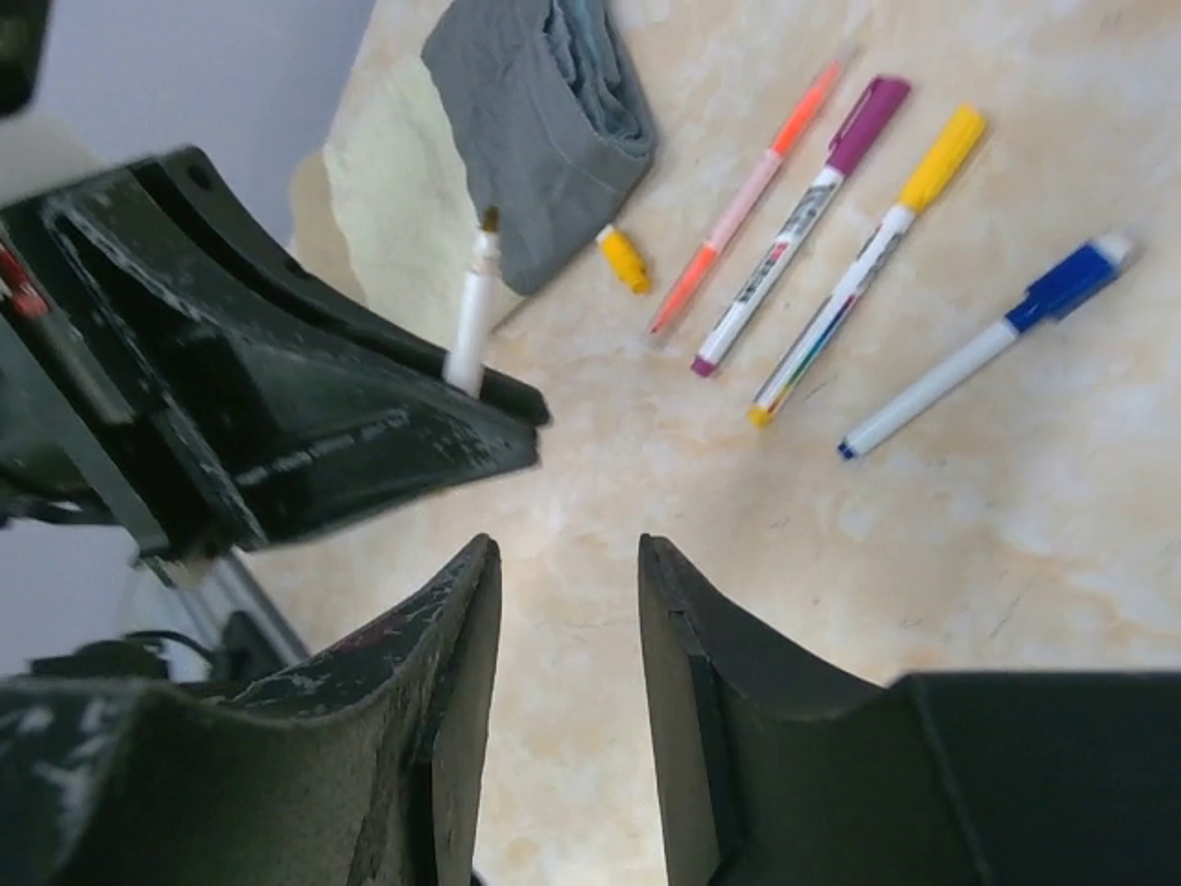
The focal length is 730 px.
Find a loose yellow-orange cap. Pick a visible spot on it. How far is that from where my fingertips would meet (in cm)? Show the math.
Where the fingertips would meet: pixel (572, 547), depth ~ 14.9 cm
Loose yellow-orange cap: pixel (624, 261), depth ~ 35.3 cm
Forward = object depth - fingertip depth = 35.3 - 14.9 = 20.4 cm
Right of the fingertips ~ 2.0 cm
Down from the fingertips ~ -11.2 cm
Straight-line distance = sqrt(forward**2 + right**2 + down**2) = sqrt(20.4**2 + 2.0**2 + (-11.2)**2) = 23.4 cm
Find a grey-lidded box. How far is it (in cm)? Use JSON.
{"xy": [545, 111], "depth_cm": 36.3}
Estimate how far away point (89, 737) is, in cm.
3.2
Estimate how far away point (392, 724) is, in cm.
6.0
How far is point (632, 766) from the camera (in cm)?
31.6
